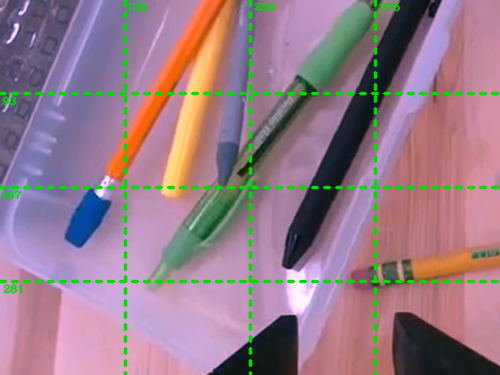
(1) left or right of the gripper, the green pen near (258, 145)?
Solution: left
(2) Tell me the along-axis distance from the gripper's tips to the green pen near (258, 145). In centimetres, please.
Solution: ~8 centimetres
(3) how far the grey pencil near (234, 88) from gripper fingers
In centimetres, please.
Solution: ~11 centimetres
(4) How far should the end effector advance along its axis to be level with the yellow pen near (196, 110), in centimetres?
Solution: ~9 centimetres
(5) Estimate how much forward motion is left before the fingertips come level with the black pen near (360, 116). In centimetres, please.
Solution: ~7 centimetres
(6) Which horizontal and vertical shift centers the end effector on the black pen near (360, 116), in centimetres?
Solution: right by 1 centimetre, up by 5 centimetres
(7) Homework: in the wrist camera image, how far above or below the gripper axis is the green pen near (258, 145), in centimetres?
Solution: up by 4 centimetres
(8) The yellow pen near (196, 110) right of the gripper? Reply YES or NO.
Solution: NO
